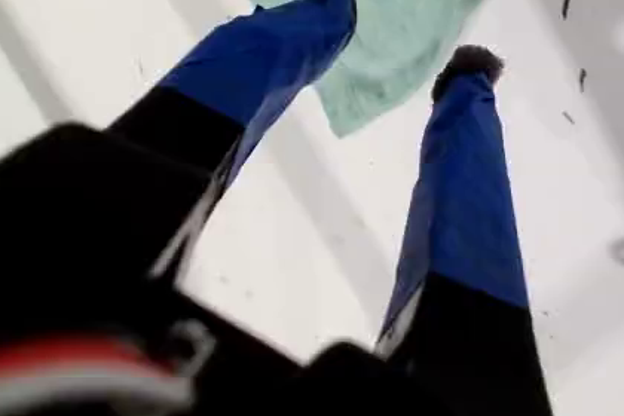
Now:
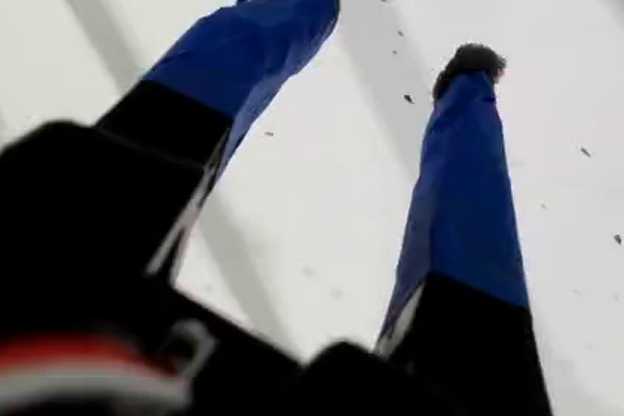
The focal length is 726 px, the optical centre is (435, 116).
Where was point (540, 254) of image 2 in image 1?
[373, 193]
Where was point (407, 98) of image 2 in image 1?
hidden
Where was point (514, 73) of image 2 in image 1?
hidden
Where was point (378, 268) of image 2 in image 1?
[271, 253]
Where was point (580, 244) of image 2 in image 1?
[396, 173]
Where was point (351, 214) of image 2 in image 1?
[242, 207]
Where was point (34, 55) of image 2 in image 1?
out of view
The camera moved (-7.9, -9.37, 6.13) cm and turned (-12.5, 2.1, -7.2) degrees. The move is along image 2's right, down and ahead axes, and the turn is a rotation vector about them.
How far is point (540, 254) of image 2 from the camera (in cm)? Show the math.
Match in image 1: (373, 193)
Lens distortion: small
Without the rotation = (373, 193) rotated by (12.5, -2.1, 7.2) degrees = (347, 24)
Disparity in y = 24 - 254 = -230 px
Pixels from centre = 24 - 116 = -92 px
Depth = (focal length × move down - pixels from centre × move ahead) / disparity = (726 × (-9.37) - (-92) × 6.13) / (-230) = (-6802.62 - (-563.96)) / (-230) = -6238.66 / (-230) = 27.1 cm
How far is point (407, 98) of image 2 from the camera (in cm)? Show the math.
Match in image 1: hidden, so can't triangulate
Depth by eye ≈ 27.3 cm
